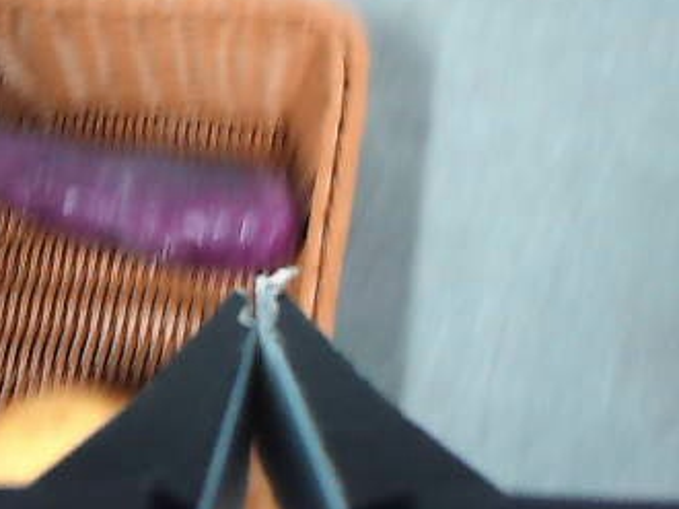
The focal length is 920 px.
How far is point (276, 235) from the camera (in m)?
0.321
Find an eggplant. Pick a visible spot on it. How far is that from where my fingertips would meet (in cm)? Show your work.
Where the fingertips would meet: pixel (268, 310), depth ≈ 13.4 cm
Eggplant: pixel (186, 211), depth ≈ 32.4 cm
Forward = object depth - fingertip depth = 32.4 - 13.4 = 19.0 cm
Right of the fingertips ≈ -2.9 cm
Down from the fingertips ≈ 0.2 cm
Distance = √(forward² + right² + down²) = √(19.0² + (-2.9)² + 0.2²) = 19.2 cm
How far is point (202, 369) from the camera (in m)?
0.102
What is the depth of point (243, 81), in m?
0.395
